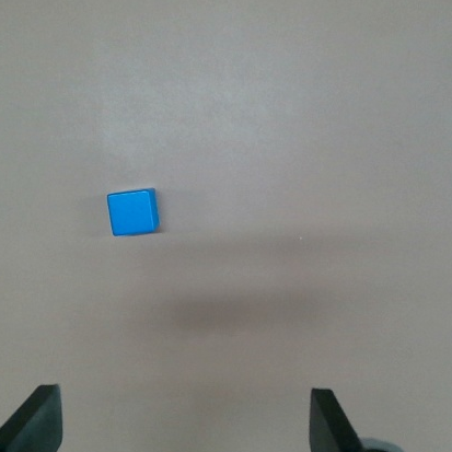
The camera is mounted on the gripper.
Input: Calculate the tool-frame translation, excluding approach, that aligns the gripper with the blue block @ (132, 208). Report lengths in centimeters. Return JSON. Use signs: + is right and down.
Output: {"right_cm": -8.5, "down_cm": -6.1}
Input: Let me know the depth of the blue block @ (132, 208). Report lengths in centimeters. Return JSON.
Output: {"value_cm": 49.7}
